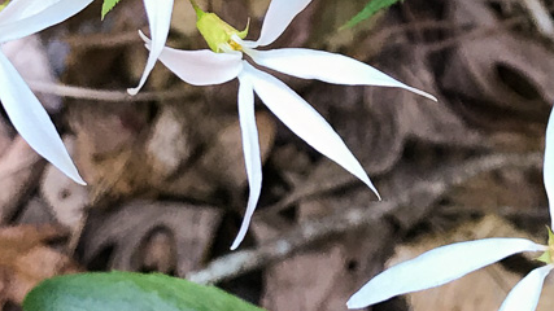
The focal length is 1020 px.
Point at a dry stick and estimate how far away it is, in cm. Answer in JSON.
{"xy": [349, 218], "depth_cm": 14.5}
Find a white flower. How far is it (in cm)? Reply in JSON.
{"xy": [282, 62], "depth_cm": 9.9}
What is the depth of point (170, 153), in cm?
14.6
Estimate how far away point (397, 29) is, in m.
0.150
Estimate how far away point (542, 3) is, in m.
0.152
